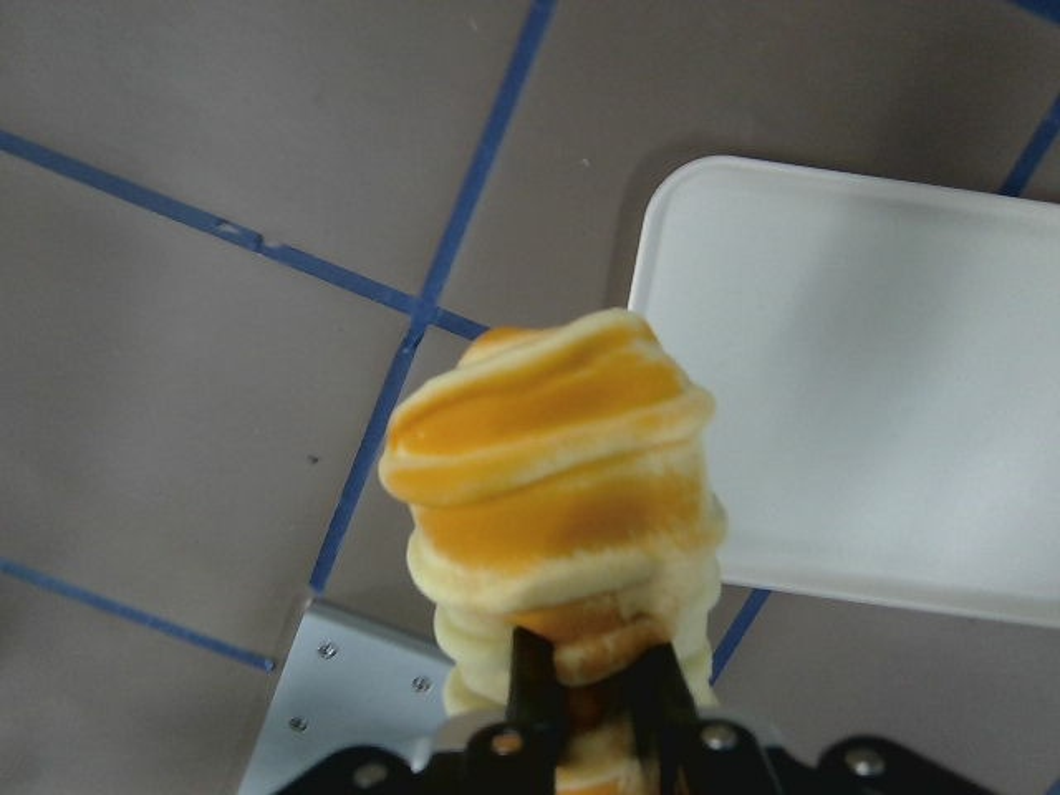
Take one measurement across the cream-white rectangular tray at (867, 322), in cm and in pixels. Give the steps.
True size: about 22.2 cm
Edges: (827, 594), (882, 179)
Size in the image = sqrt((882 - 827)^2 + (594 - 179)^2) = 419 px
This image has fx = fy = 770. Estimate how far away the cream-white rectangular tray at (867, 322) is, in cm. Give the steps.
Depth = focal length * true size / size in the image = 770 * 22.2 / 419 = 40.8 cm
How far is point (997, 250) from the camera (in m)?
0.37
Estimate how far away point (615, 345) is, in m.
0.15
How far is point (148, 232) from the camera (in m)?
0.38
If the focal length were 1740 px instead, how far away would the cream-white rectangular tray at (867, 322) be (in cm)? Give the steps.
Depth = focal length * true size / size in the image = 1740 * 22.2 / 419 = 92.2 cm
